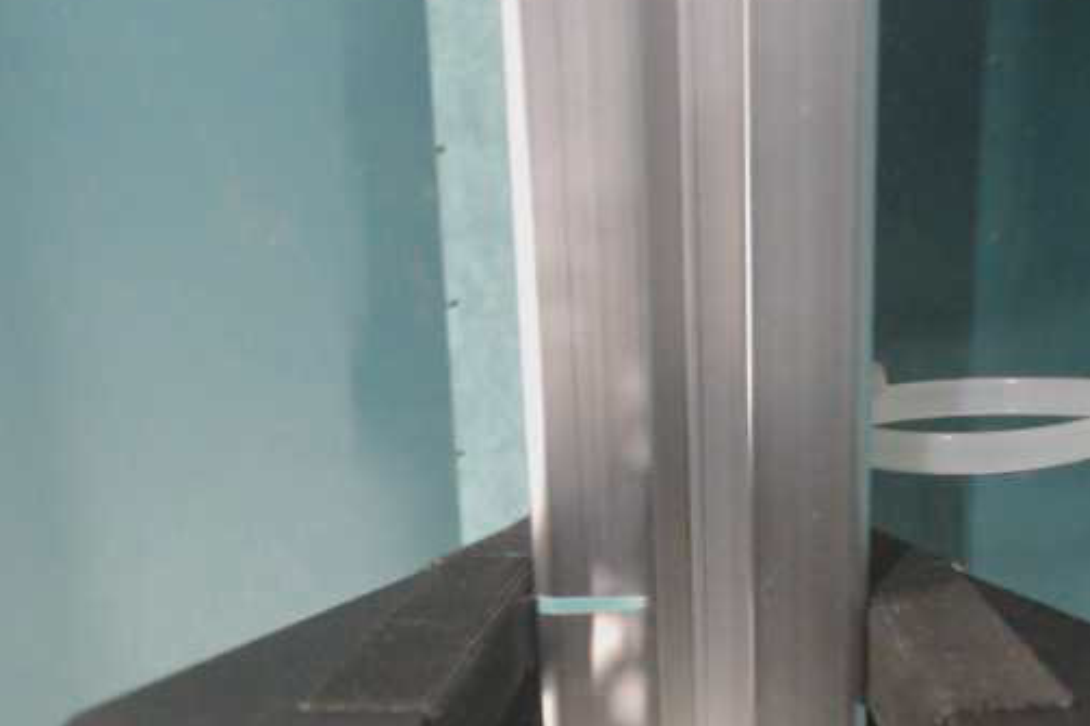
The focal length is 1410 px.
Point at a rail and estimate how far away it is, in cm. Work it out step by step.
Position in the image: (692, 193)
Edges: (529, 438), (865, 438)
Size in pixels = 865 - 529 = 336 px
Real size ≈ 2.8 cm
Distance = focal length * real size / size in pixels = 1410 * 2.8 / 336 = 11.7 cm
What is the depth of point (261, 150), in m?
0.175
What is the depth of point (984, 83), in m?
0.174
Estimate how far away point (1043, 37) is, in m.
0.172
